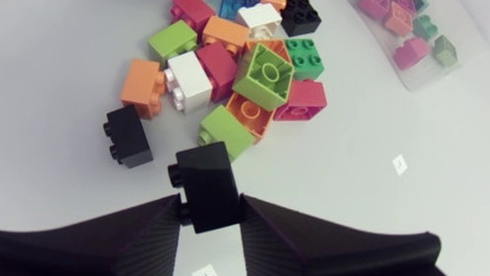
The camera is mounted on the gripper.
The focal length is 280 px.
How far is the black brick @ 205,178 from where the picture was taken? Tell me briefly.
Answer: Along the camera's viewing axis, the black brick @ 205,178 is 9.7 cm out.
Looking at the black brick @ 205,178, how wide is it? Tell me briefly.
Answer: Measured across, the black brick @ 205,178 comes to 1.8 cm.
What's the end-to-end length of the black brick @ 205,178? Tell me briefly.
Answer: At full length, the black brick @ 205,178 measures close to 3.0 cm.
